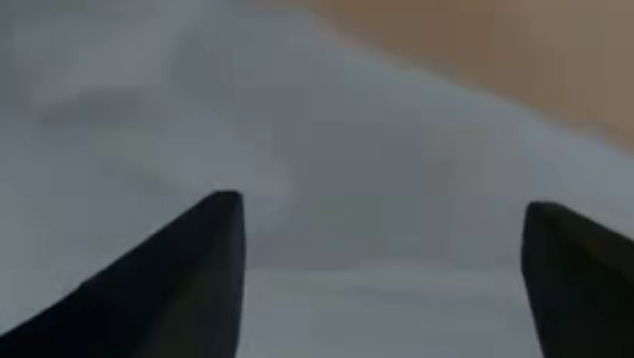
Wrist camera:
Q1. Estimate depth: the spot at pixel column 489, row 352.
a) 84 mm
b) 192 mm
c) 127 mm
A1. b

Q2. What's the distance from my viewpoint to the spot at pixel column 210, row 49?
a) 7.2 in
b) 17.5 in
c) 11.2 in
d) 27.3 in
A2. a

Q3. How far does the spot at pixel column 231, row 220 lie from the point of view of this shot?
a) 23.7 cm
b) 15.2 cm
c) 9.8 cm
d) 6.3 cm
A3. c

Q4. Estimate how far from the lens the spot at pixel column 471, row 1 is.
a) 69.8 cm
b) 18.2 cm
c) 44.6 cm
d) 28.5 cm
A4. b

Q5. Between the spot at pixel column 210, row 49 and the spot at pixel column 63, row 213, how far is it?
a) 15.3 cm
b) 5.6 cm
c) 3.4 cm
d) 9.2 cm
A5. b

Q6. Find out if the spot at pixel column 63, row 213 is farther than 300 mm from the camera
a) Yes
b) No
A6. b

